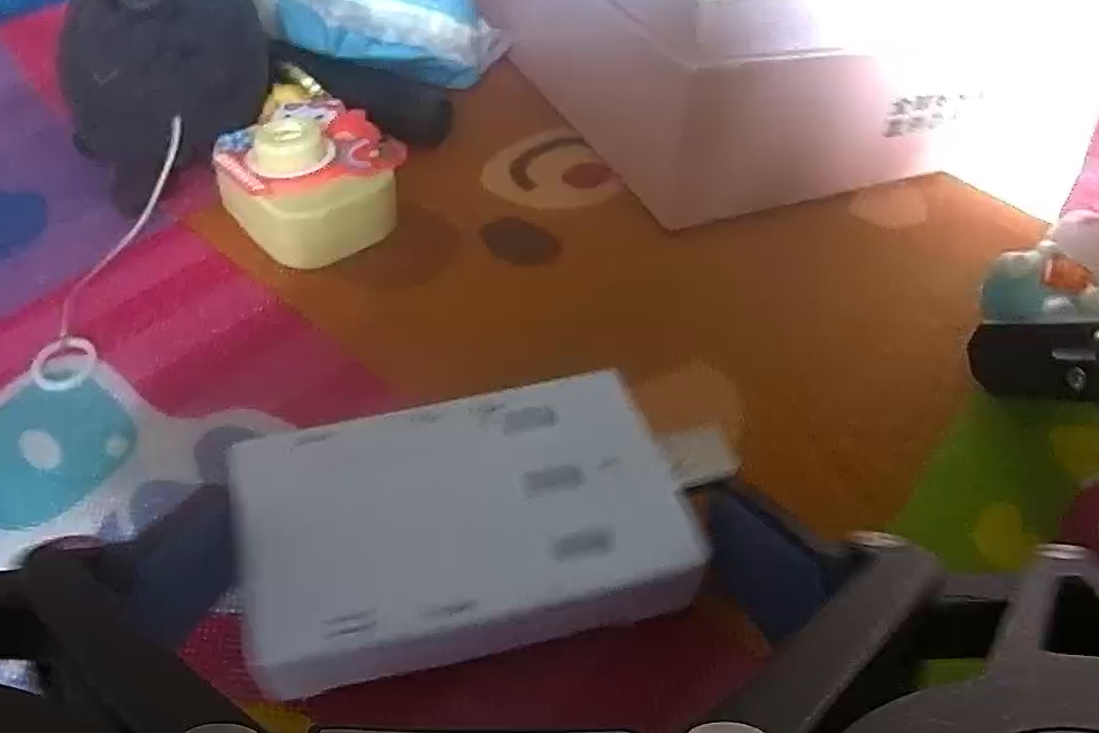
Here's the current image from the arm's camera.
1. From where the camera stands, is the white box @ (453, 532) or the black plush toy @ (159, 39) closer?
the white box
